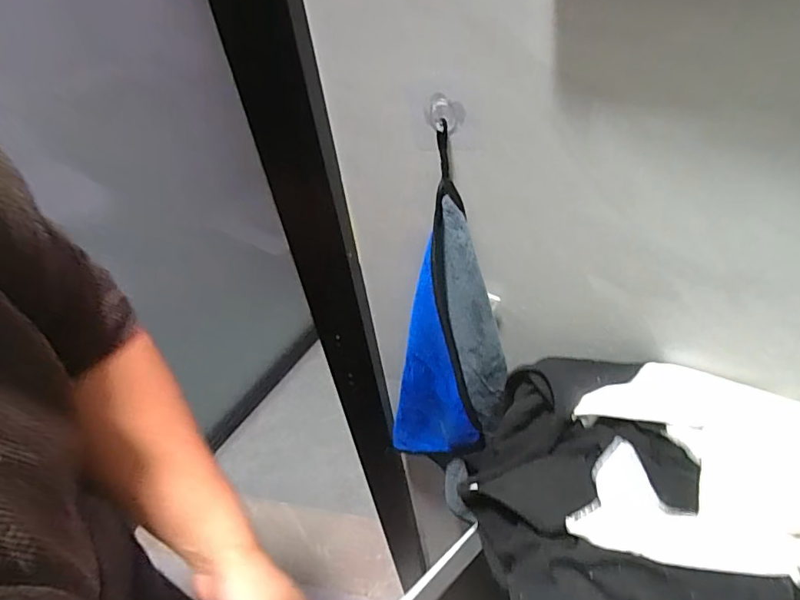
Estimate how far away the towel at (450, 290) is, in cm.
45.2
